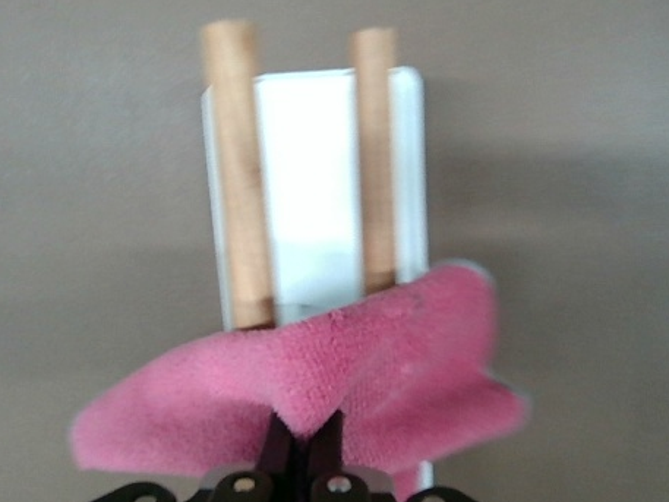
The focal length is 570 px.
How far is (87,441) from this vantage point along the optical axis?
168mm

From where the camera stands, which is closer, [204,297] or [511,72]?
[511,72]

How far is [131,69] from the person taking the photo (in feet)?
0.94

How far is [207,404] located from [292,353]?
1.24 inches

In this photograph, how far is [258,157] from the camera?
0.549 feet

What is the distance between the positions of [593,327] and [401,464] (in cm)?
18.3

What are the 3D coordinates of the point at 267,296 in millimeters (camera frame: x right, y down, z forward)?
(-20, 14, 173)

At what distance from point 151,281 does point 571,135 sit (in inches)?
9.21

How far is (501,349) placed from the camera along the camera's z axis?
310 mm

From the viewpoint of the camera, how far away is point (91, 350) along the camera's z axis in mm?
314

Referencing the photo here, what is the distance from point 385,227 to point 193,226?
14.2 centimetres

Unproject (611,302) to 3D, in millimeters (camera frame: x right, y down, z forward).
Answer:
(150, 28, 305)

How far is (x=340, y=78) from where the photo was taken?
0.904 feet

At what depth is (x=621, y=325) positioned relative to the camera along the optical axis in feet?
1.01

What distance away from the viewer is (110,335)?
0.31 meters

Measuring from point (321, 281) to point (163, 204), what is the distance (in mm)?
94

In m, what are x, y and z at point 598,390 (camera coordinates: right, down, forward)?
(0.147, 0.078, 0.314)

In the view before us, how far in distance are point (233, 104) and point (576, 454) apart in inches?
11.03

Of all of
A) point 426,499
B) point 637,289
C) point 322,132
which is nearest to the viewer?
point 426,499

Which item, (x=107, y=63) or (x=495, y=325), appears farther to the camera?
(x=495, y=325)

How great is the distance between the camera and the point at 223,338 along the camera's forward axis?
0.548 feet

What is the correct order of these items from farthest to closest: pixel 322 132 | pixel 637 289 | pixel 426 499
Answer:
pixel 637 289
pixel 322 132
pixel 426 499
